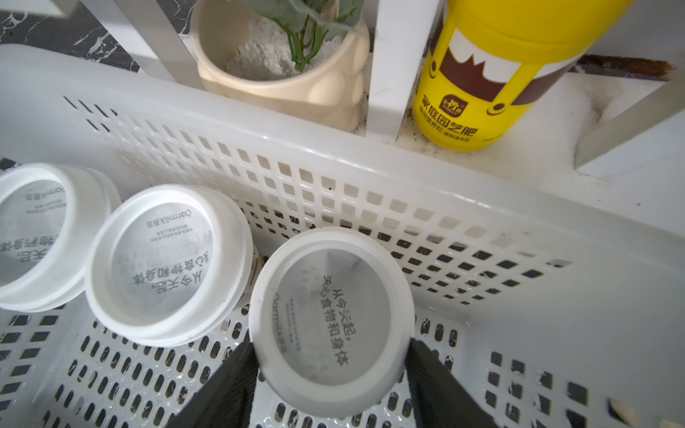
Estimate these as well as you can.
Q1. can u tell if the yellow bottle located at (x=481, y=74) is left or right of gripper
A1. Right.

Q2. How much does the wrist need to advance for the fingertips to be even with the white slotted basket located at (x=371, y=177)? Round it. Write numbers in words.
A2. One inch.

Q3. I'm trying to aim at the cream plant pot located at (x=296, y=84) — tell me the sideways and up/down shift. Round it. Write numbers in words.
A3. Left one inch and up four inches.

